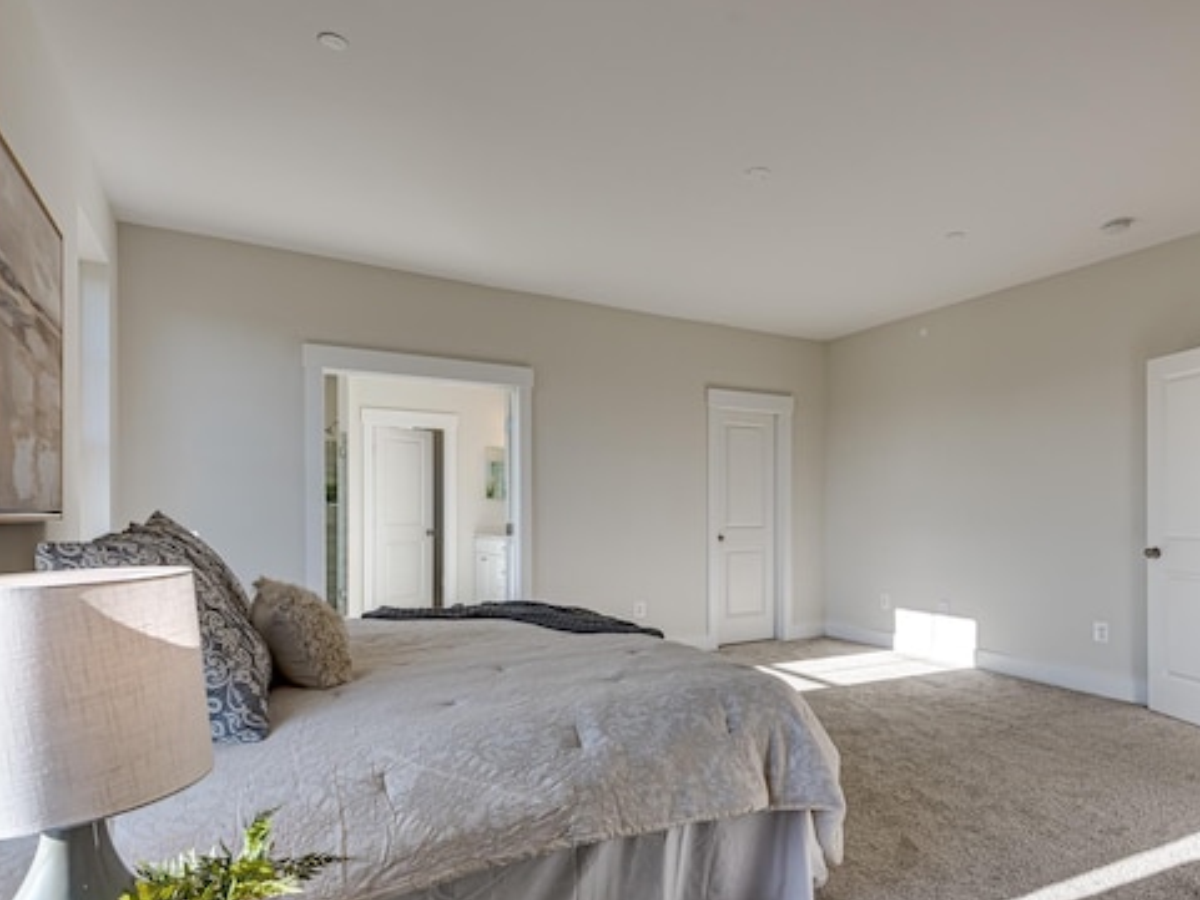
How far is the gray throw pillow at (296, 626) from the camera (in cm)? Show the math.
Edge pixels: (273, 578), (326, 689)
True span ≈ 31.5 cm
Span in pixels = √((326 - 273)² + (689 - 578)²) = 123 px
Focal length ≈ 770 px
Depth = focal length · true span / span in pixels = 770 · 31.5 / 123 = 197.2 cm
